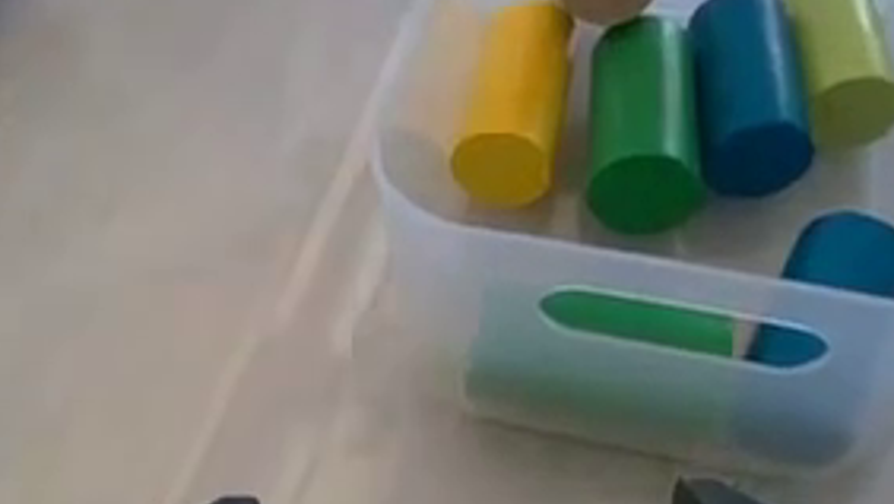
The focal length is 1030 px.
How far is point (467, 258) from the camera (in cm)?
21.0
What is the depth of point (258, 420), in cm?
27.2
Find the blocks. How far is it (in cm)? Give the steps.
Position in the image: (660, 96)
Edges: (591, 123), (692, 123)
Apparent span = 692 - 591 = 101 px
Actual span ≈ 2.7 cm
Distance from the camera = focal length * actual span / apparent span = 1030 * 2.7 / 101 = 27.5 cm
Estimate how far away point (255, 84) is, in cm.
34.6
